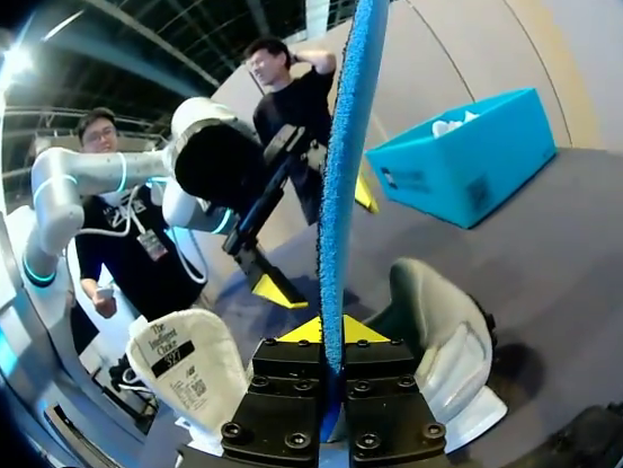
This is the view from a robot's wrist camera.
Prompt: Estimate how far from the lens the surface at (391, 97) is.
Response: ~1499 millimeters

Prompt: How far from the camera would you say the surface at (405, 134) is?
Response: ~588 millimeters

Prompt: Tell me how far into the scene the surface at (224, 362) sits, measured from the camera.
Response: ~126 millimeters

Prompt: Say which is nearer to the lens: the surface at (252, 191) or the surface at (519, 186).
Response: the surface at (252, 191)

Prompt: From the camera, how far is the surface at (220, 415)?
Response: ~116 millimeters

